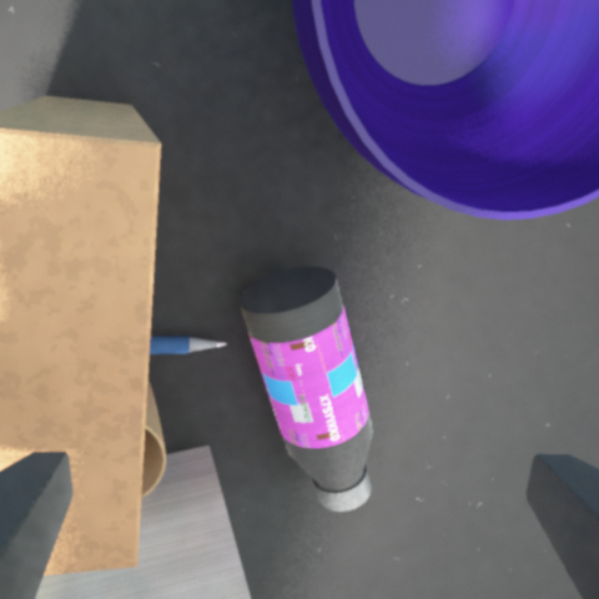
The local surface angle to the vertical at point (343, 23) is 54 deg.
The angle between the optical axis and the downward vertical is 28 deg.
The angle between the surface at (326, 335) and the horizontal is 19 deg.
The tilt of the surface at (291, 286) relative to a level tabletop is 90 deg.
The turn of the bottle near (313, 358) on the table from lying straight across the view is 75 deg.
